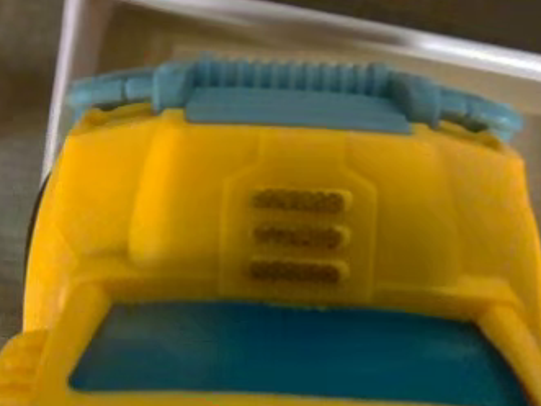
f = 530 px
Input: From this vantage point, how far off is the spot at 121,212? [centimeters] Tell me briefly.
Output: Relative to the camera, the spot at 121,212 sits at a depth of 7.4 centimeters.
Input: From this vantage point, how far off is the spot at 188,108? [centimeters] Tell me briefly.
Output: Relative to the camera, the spot at 188,108 sits at a depth of 7.8 centimeters.
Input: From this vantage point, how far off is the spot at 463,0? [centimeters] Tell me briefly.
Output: Relative to the camera, the spot at 463,0 sits at a depth of 18.2 centimeters.
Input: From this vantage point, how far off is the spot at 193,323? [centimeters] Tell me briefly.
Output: Relative to the camera, the spot at 193,323 sits at a depth of 6.7 centimeters.
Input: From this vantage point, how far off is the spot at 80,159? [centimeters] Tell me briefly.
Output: Relative to the camera, the spot at 80,159 sits at a depth of 7.7 centimeters.
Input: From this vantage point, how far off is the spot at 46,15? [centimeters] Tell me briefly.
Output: Relative to the camera, the spot at 46,15 sits at a depth of 18.0 centimeters.
